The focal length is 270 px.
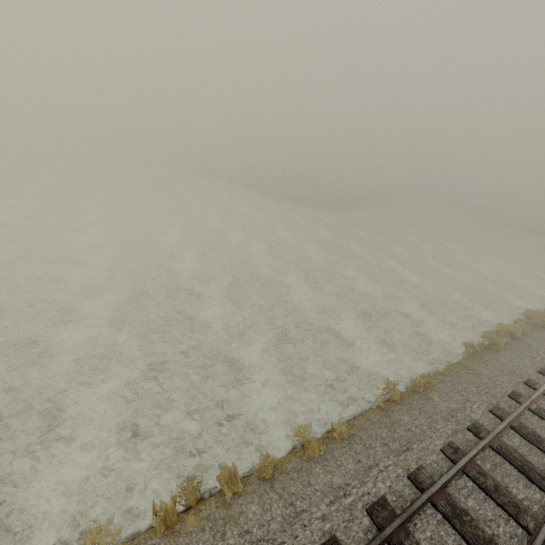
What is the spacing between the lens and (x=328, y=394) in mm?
9305

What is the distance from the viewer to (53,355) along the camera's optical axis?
9.29 m

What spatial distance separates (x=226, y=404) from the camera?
27.5 ft

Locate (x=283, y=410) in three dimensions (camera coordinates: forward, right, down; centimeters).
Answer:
(850, 33, 429)

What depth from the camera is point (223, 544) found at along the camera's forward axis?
489 centimetres

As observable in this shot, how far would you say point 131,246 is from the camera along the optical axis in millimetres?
18422

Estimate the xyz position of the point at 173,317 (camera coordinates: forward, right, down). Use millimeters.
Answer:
(12000, -4369, 1969)

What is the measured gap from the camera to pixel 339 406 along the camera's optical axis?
8.91m

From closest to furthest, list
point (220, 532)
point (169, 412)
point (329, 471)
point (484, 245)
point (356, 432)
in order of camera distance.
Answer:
point (220, 532)
point (329, 471)
point (356, 432)
point (169, 412)
point (484, 245)

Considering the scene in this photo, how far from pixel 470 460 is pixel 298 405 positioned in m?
4.56

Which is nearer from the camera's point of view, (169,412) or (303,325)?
(169,412)

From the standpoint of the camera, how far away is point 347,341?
39.8 feet

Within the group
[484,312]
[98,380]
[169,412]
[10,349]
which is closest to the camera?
[169,412]

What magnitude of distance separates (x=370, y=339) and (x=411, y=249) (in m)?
18.6

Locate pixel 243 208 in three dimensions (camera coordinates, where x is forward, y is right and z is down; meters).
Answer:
(33.41, -3.60, -7.88)

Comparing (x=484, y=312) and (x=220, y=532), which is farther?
(x=484, y=312)

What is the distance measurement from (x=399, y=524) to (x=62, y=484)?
7.17m

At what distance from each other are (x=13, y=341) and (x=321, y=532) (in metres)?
11.3

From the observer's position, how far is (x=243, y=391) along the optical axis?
8.93 meters

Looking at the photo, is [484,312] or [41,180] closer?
[484,312]

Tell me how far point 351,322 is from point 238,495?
9.40m

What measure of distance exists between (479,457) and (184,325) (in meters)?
10.5
